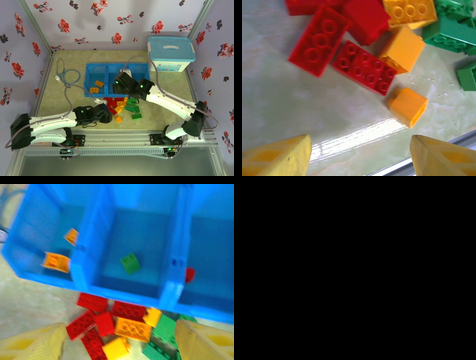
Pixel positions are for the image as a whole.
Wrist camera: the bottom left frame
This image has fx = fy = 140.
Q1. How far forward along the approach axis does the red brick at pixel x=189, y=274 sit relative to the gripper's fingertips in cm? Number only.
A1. 17.6

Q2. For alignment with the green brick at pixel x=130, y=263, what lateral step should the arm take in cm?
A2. right by 2.4

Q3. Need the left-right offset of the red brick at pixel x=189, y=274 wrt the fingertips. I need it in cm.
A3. right by 13.5

